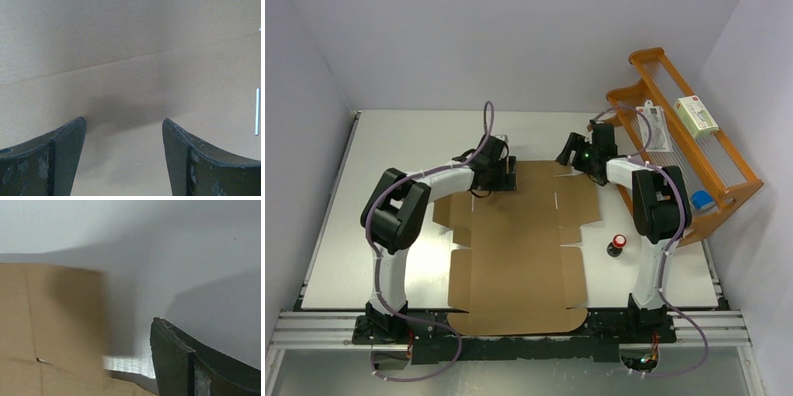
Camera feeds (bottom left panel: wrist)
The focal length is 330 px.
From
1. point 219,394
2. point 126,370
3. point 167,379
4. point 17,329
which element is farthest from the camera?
point 17,329

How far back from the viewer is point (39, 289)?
18.3 centimetres

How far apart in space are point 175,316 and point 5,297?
0.10m

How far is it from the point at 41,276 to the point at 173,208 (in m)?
0.08

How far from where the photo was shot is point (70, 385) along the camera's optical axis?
0.18 metres

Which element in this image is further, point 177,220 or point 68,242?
point 68,242

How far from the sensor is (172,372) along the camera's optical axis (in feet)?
0.38

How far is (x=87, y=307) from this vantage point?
6.82 inches

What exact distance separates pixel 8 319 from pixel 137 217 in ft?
0.33

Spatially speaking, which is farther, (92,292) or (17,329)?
(17,329)

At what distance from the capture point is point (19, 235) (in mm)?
185

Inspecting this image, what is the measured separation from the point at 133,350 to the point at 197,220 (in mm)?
69

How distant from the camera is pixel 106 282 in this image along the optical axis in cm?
16.8

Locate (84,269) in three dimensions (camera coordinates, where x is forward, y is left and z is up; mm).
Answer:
(172, 25, 15)

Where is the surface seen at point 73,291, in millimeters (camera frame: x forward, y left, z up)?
(175, 31, 4)

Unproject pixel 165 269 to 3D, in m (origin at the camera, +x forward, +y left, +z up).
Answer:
(0.157, -0.016, 0.013)

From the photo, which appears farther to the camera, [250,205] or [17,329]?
[17,329]

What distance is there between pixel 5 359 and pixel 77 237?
90mm

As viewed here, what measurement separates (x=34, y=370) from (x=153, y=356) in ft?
0.27

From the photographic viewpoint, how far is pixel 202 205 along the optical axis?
0.484 feet

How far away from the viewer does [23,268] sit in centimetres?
18.6

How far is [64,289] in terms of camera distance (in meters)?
0.18

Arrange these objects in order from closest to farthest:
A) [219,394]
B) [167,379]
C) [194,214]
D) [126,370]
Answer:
[219,394] → [167,379] → [194,214] → [126,370]
